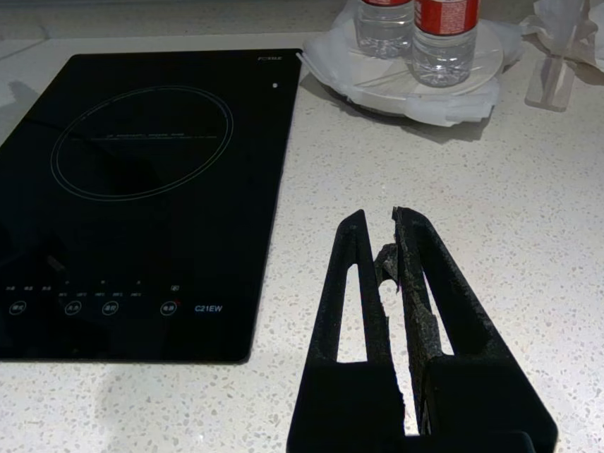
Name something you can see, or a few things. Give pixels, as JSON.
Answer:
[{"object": "water bottles", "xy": [444, 29]}]

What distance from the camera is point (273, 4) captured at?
625 mm

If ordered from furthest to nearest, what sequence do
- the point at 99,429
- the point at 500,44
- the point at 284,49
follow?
1. the point at 284,49
2. the point at 500,44
3. the point at 99,429

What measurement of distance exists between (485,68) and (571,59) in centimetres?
12.8

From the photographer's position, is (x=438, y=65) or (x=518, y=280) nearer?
(x=518, y=280)

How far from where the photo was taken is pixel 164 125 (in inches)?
20.54

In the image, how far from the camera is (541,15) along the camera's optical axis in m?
0.537

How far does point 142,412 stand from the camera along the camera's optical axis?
0.315 meters

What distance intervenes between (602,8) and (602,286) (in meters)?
0.361

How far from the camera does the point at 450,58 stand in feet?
1.465

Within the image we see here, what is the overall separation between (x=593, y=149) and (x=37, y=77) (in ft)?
2.167

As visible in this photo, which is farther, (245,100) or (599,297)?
(245,100)

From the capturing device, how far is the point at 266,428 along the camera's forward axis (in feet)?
0.971

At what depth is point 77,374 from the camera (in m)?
0.340

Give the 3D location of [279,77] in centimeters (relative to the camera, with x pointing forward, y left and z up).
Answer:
(56.2, 2.6, 18.1)

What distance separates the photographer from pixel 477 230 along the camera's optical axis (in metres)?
0.378

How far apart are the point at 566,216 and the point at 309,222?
0.744ft

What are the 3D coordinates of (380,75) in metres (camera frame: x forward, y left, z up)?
(0.492, -0.087, 0.165)
